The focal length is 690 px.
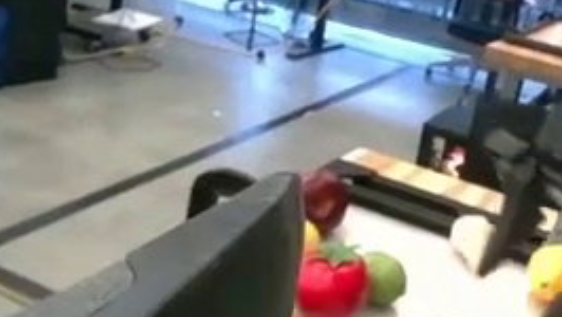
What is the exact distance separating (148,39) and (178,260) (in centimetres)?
442.0

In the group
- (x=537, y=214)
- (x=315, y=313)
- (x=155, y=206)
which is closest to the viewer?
(x=537, y=214)

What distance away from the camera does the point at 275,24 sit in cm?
490.4

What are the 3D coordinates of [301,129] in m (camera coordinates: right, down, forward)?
(0.103, -0.137, 3.295)

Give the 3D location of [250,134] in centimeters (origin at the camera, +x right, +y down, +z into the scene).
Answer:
(-12.4, -11.3, 316.9)

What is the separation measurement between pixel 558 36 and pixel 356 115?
1487mm

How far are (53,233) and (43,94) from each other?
50.49 inches

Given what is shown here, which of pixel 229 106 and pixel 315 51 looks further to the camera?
pixel 315 51

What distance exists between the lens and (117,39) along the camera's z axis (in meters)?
4.137

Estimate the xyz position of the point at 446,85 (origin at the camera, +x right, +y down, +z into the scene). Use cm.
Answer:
(105.7, -46.2, 428.3)

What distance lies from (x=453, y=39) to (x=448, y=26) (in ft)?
0.400

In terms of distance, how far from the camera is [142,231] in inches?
91.55

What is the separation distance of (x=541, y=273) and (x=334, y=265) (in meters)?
0.192

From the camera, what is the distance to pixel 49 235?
2.257 meters

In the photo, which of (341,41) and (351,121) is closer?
(351,121)

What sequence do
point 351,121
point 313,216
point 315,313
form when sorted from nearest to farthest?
point 315,313
point 313,216
point 351,121

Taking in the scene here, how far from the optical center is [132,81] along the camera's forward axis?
12.075 ft

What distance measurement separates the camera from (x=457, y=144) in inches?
83.70

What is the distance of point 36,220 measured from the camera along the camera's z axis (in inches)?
91.88

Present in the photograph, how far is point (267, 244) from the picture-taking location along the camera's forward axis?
9.2 centimetres

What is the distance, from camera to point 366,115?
3.585 m

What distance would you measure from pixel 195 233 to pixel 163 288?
0.015 meters
